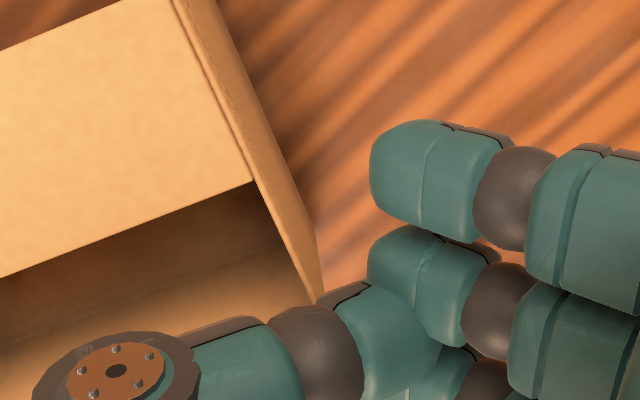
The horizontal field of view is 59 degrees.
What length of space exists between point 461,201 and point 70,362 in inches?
3.40

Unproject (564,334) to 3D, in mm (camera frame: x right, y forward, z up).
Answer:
(47, 110, -26)

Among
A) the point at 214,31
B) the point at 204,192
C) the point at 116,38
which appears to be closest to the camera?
the point at 116,38

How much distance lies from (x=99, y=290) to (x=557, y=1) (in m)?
0.311

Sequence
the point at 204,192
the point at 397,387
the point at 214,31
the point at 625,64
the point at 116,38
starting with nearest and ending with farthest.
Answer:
the point at 397,387
the point at 116,38
the point at 204,192
the point at 214,31
the point at 625,64

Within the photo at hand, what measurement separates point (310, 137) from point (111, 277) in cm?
14.9

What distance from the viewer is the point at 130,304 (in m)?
0.348

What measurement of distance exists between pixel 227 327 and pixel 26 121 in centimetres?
13.1

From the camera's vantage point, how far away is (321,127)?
32.2 centimetres

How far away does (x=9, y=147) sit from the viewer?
0.691 ft

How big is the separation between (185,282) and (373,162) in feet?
0.790

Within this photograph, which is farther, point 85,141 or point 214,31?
point 214,31

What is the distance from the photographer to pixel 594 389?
109mm

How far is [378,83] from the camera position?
315 mm

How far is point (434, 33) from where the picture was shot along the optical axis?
30.6 cm

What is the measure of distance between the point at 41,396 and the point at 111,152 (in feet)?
0.406

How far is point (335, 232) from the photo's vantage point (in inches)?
13.81

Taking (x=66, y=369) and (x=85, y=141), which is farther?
(x=85, y=141)

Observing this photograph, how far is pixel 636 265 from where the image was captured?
96 millimetres

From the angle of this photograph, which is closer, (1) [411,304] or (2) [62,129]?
(1) [411,304]

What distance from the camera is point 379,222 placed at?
0.350 metres

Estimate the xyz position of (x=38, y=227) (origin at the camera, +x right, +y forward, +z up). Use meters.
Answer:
(-0.111, 0.225, -0.011)

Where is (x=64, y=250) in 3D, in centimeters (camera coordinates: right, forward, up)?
(-10.3, 23.0, -2.0)
